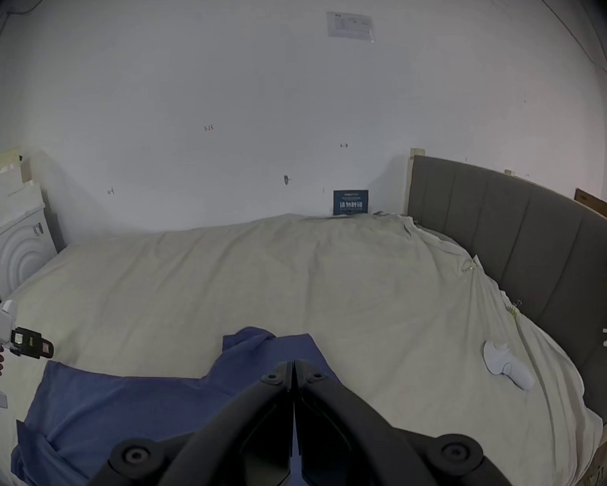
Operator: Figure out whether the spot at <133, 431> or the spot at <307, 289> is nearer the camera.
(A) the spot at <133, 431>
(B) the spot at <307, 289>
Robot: A
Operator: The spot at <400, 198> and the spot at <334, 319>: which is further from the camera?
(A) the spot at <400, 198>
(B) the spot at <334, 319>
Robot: A
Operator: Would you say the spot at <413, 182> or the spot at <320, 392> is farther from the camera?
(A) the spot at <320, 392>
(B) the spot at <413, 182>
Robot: B
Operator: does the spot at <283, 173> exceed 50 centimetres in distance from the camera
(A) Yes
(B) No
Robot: A
